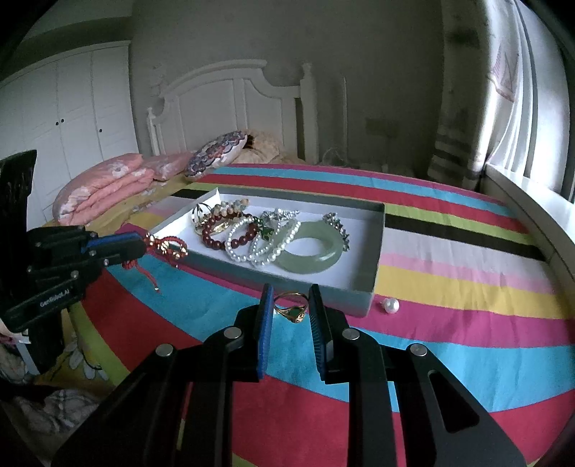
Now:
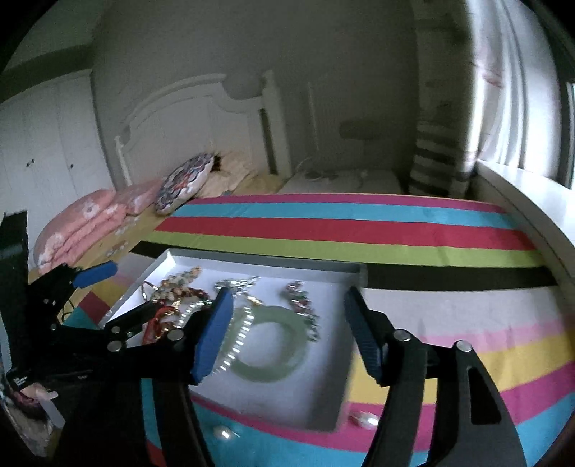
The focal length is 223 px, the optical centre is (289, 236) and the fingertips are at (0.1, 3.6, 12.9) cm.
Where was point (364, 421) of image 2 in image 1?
[390, 304]
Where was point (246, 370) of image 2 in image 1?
[292, 259]
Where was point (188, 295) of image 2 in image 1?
[239, 215]
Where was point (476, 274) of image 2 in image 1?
[474, 236]
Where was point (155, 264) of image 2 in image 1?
[205, 197]
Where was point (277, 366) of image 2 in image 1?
[317, 260]
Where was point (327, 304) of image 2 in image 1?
[356, 231]
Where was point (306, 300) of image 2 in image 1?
[339, 224]
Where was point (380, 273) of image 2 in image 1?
[397, 220]
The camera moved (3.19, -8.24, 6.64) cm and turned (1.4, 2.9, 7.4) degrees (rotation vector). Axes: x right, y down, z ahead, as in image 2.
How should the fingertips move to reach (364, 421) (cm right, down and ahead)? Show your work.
Match in image 1: (390, 304)
Lens distortion: too large to triangulate
Depth by eye: about 11.3 cm
Right of the camera: about 5.5 cm
Down from the camera: about 13.5 cm
From the fingertips = (right, down, depth) - fingertips = (5.5, 13.5, 11.3) - (0.1, 3.6, 12.9) = (5.4, 9.9, -1.6) cm
Between the fingers? no
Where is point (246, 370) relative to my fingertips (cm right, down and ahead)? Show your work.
Match in image 1: (292, 259)
Lens distortion: too large to triangulate
Depth by eye: about 16.0 cm
Right of the camera: about -3.6 cm
Down from the camera: about 11.2 cm
From the fingertips = (right, down, depth) - fingertips = (-3.6, 11.2, 16.0) - (0.1, 3.6, 12.9) = (-3.7, 7.6, 3.1) cm
Between the fingers? no
